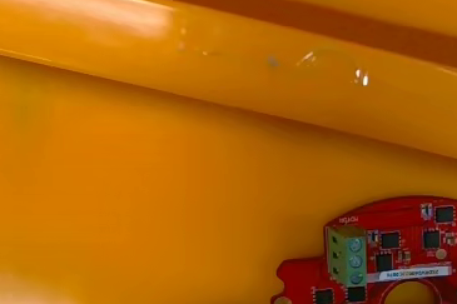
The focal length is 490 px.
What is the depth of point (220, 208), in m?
0.159
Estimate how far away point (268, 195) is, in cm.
15.8
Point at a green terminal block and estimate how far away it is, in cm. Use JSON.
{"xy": [346, 252], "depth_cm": 14.6}
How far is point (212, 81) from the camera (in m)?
0.084
